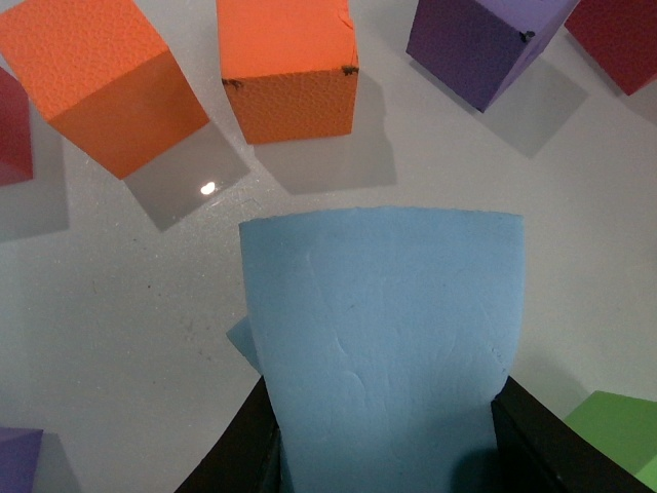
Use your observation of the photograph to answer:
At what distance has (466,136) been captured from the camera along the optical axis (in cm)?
23.7

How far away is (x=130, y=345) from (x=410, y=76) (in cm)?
21.9

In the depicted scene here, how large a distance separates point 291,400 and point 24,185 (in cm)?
23.7

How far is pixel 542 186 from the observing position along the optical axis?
0.231 metres

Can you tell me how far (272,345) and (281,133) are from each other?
0.558 feet

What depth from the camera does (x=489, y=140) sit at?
23.7cm

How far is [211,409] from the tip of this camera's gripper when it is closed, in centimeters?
13.5

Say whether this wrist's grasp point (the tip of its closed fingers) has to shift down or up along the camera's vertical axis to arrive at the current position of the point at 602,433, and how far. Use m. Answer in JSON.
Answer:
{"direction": "down", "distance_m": 0.053}

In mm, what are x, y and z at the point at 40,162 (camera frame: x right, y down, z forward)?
(-166, -52, 234)

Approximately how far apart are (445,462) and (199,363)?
16.2cm

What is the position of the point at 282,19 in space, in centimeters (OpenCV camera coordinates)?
(-2.0, -10.3, 18.0)

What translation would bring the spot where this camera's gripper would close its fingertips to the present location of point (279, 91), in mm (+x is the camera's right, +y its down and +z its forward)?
(-31, -94, 84)

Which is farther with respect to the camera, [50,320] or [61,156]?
[61,156]

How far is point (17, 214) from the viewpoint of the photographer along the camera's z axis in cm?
22.7

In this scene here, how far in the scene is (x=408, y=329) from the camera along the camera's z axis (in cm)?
7.5

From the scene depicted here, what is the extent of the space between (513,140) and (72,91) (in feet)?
0.738

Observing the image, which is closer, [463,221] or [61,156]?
[463,221]

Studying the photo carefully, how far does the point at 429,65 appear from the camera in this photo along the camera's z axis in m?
0.238

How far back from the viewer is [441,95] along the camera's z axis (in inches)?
9.56

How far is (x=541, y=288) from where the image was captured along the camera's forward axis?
0.218 meters

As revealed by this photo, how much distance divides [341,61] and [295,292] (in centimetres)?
13.5

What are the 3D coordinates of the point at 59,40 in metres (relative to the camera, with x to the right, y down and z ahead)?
(-0.116, -0.091, 0.174)

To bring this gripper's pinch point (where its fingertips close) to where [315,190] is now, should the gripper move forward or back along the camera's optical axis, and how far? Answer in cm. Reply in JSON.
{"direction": "forward", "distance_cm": 12.8}

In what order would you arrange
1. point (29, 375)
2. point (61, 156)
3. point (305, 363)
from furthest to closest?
1. point (61, 156)
2. point (29, 375)
3. point (305, 363)

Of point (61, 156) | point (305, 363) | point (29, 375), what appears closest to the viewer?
point (305, 363)

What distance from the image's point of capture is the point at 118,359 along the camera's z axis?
21.0cm

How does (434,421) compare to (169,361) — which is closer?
(434,421)
